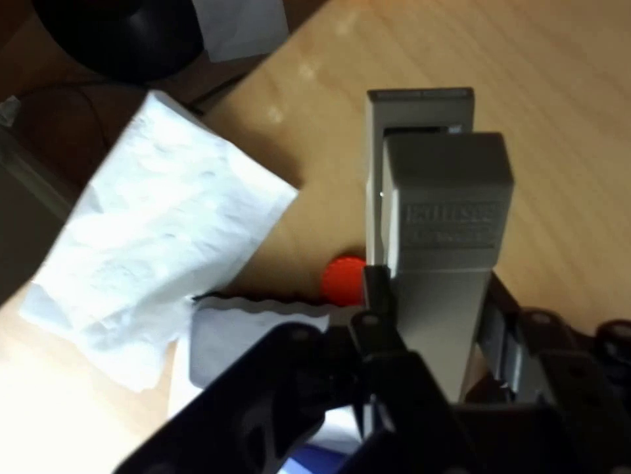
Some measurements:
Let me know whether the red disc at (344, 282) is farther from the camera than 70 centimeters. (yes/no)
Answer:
No.
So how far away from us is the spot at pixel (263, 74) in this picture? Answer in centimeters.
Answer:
24.4 centimeters.
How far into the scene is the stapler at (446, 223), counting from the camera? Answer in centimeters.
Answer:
12.5 centimeters.
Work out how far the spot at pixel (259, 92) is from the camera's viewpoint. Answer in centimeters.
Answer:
24.8 centimeters.
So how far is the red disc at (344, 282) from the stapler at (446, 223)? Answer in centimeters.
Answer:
15.6 centimeters.
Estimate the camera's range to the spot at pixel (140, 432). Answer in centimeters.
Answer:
34.5 centimeters.
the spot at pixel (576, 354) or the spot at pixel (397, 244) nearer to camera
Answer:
The spot at pixel (576, 354).
